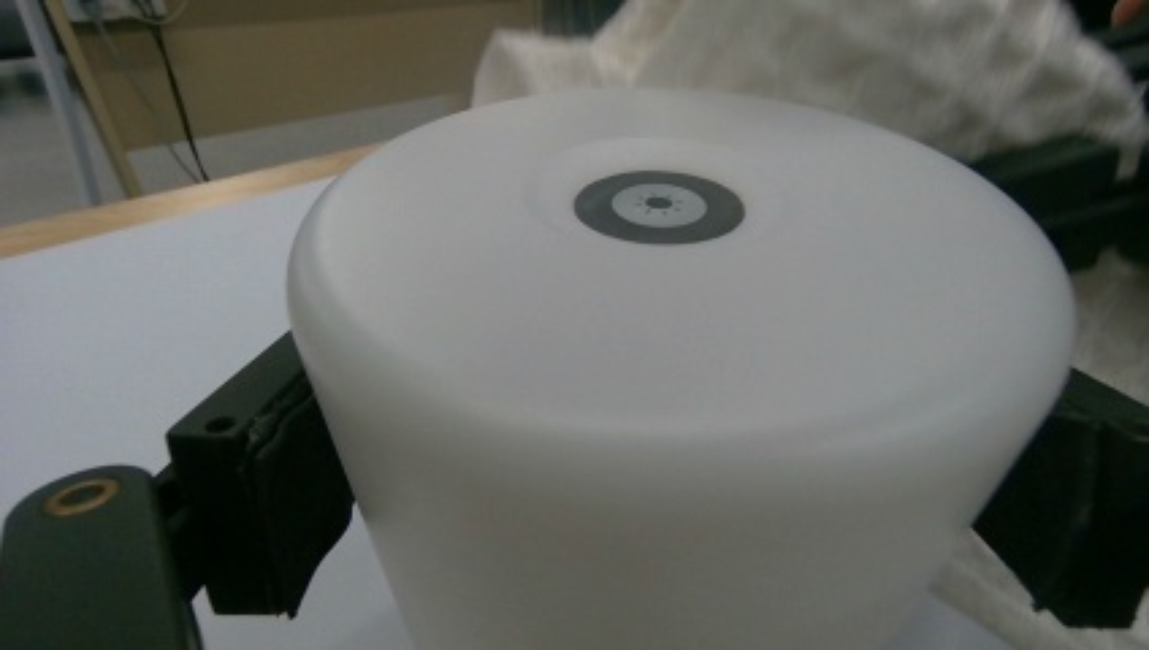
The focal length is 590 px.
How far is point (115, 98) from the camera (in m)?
1.268
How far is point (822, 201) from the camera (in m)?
0.069
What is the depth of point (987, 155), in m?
0.102
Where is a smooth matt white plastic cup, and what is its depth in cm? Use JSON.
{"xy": [678, 394], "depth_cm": 4.9}
